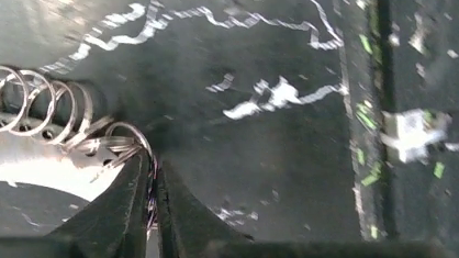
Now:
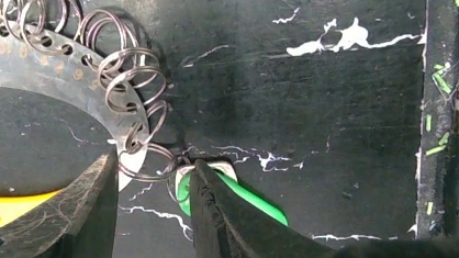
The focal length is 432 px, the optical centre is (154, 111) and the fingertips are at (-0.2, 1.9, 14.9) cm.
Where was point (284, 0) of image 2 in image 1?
[216, 69]
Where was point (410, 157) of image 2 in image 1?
[349, 193]
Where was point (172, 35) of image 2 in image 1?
[115, 113]
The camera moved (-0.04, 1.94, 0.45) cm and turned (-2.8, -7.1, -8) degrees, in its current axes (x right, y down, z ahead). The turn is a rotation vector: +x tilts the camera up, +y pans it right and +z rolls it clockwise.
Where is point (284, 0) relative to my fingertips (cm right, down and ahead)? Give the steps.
Same point in image 1: (216, 69)
Lens distortion: small
Without the rotation = (216, 69) rotated by (2.8, 7.1, 8) degrees = (279, 59)
Shift in y = 59 − 0 = 59 px
Pixels from centre = 59 − 111 = -52 px
Depth = (focal length × move down − pixels from centre × move ahead) ÷ shift = (432 × 1.94 − (-52) × 0.45) ÷ 59 = (838.08 − (-23.4)) ÷ 59 = 861.48 ÷ 59 = 14.6 cm
Right of the camera = (x − centre x) × depth ÷ focal length = (284 − 154) × 14.6 ÷ 432 = 4.4 cm
Down from the camera = (y − centre y) × depth ÷ focal length = (0 − 111) × 14.6 ÷ 432 = -3.8 cm
From the fingertips = (right, down, depth) − fingertips = (4.4, -3.8, 14.6) − (-0.2, 1.9, 14.9) = (4.6, -5.7, -0.3) cm
Would closing now pinch that exact spot? no
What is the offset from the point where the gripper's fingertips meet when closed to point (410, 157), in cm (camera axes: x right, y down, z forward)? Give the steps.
Same point in image 1: (349, 193)
Lens distortion: small
Without the rotation = (349, 193) rotated by (2.8, 7.1, 8) degrees = (402, 208)
Shift in y = 208 − 157 = 51 px
Pixels from centre = 208 − 111 = 97 px
Depth = (focal length × move down − pixels from centre × move ahead) ÷ shift = (432 × 1.94 − 97 × 0.45) ÷ 51 = (838.08 − 43.65) ÷ 51 = 794.43 ÷ 51 = 15.6 cm
Right of the camera = (x − centre x) × depth ÷ focal length = (410 − 154) × 15.6 ÷ 432 = 9.2 cm
Down from the camera = (y − centre y) × depth ÷ focal length = (157 − 111) × 15.6 ÷ 432 = 1.7 cm
From the fingertips = (right, down, depth) − fingertips = (9.2, 1.7, 15.6) − (-0.2, 1.9, 14.9) = (9.4, -0.2, 0.7) cm
Would closing now pinch that exact spot? no
